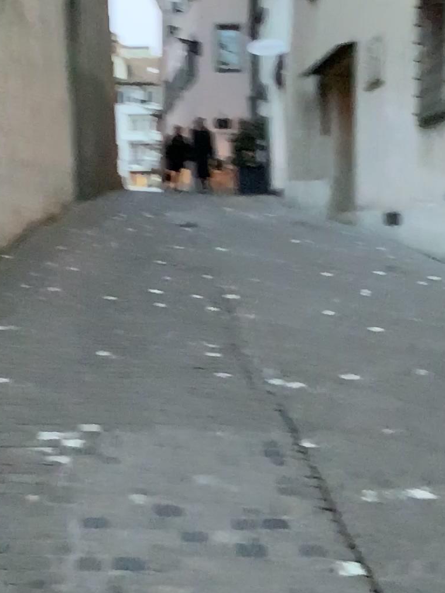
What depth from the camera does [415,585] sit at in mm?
3038

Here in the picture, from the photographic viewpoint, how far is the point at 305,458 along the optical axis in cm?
417

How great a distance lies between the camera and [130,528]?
3382 millimetres

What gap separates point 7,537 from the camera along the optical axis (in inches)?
128

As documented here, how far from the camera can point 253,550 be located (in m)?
3.26
